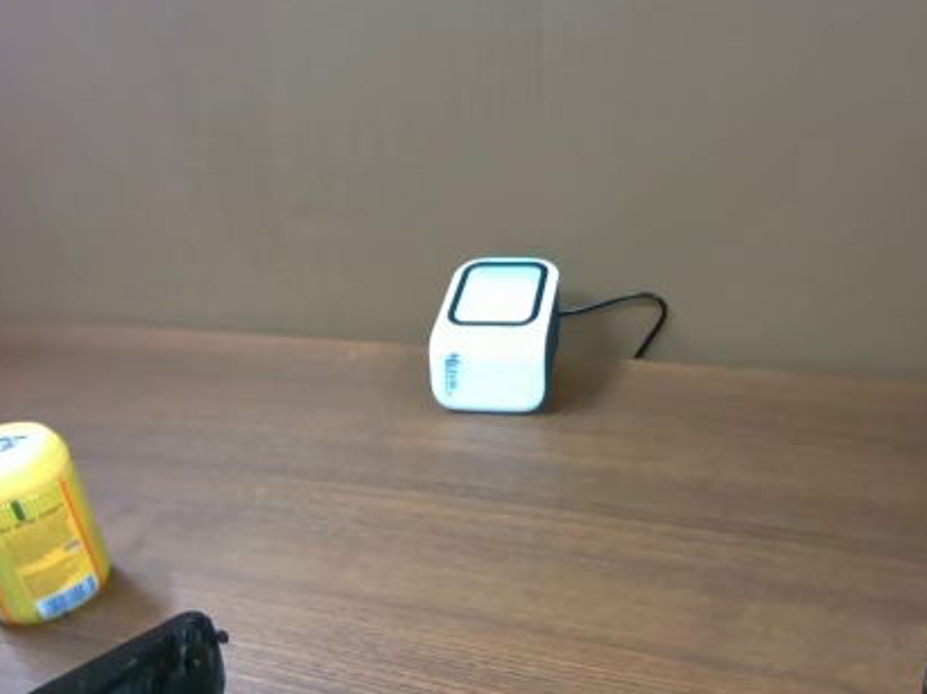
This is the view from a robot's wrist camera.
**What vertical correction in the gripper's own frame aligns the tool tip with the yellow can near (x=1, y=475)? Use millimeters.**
You'd move 109 mm down.

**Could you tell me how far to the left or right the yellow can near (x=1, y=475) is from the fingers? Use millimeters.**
Close to 267 mm to the left.

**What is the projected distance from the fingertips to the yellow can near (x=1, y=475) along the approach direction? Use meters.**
0.214 m in the pointing direction.

